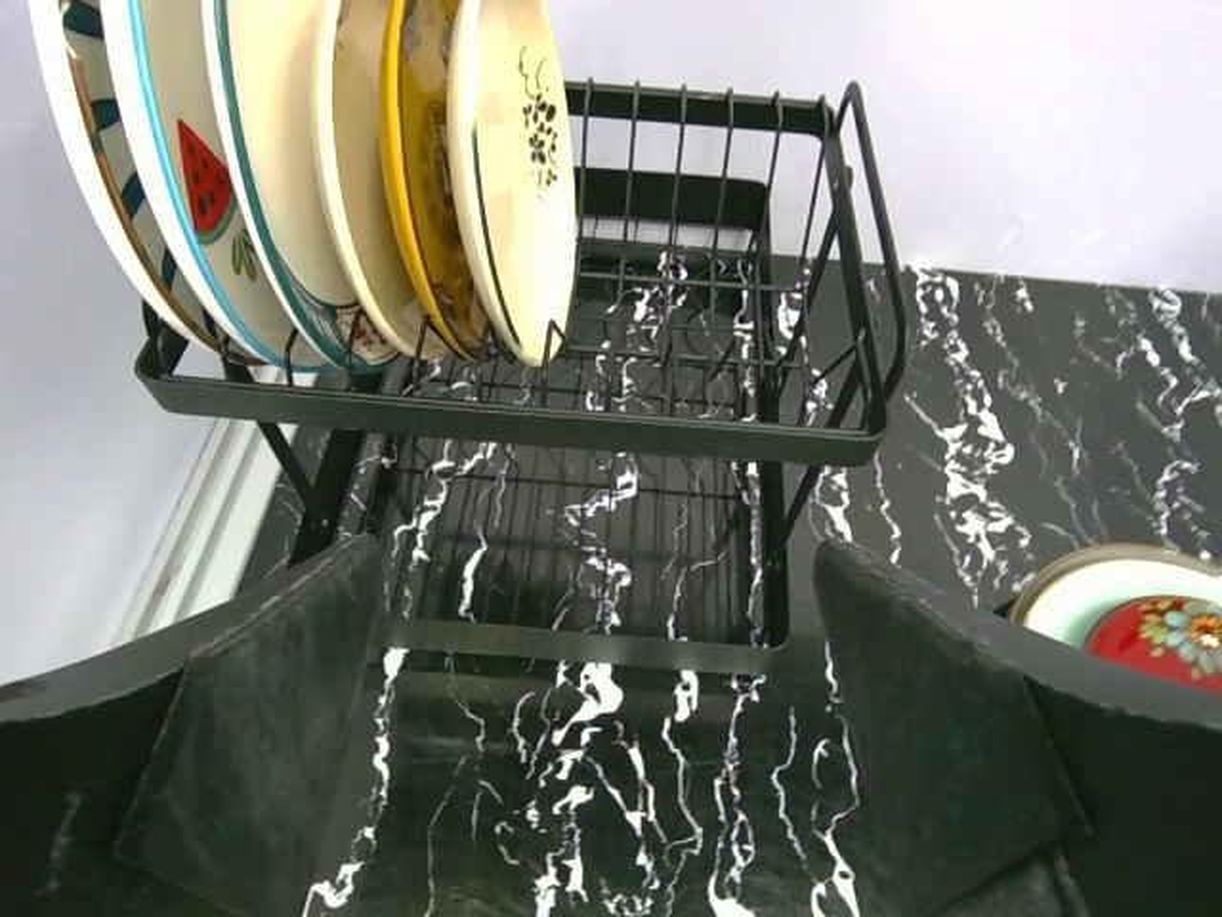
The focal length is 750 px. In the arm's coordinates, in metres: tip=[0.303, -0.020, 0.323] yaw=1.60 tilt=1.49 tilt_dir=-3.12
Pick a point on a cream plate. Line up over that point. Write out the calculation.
Cream plate: at (510, 144)
Where the gripper would land: (579, 838)
Offset right in the image ≈ -0.041 m
Offset up in the image ≈ 0.233 m
Image right, in the arm's axes = (cos(yaw), sin(yaw)) = (cos(1.60), sin(1.60)) = (-0.029, 1.000)
Image up, in the arm's axes = (-sin(yaw), cos(yaw)) = (-1.000, -0.029)
Move = offset right × image right + offset up × image up = -0.041 × (-0.029, 1.000) + 0.233 × (-1.000, -0.029) = (-0.232, -0.048) m
Goal = tip + move = (0.303, -0.020) + (-0.232, -0.048) = (0.071, -0.068) m
Length of the move = √((-0.232)² + (-0.048)²) = 0.237 m
Lined up before the move (within 0.02 m)? 0.237 ≥ 0.02, so no
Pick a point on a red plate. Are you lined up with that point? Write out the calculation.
Red plate: at (1159, 635)
Where the gripper would land: (579, 838)
Offset right in the image ≈ 0.344 m
Offset up in the image ≈ 0.105 m
Image right, in the arm's axes = (cos(yaw), sin(yaw)) = (cos(1.60), sin(1.60)) = (-0.029, 1.000)
Image up, in the arm's axes = (-sin(yaw), cos(yaw)) = (-1.000, -0.029)
Move = offset right × image right + offset up × image up = 0.344 × (-0.029, 1.000) + 0.105 × (-1.000, -0.029) = (-0.115, 0.341) m
Goal = tip + move = (0.303, -0.020) + (-0.115, 0.341) = (0.188, 0.321) m
Length of the move = √((-0.115)² + 0.341²) = 0.360 m
Lined up (within 0.02 m)? 0.360 ≥ 0.02, so no
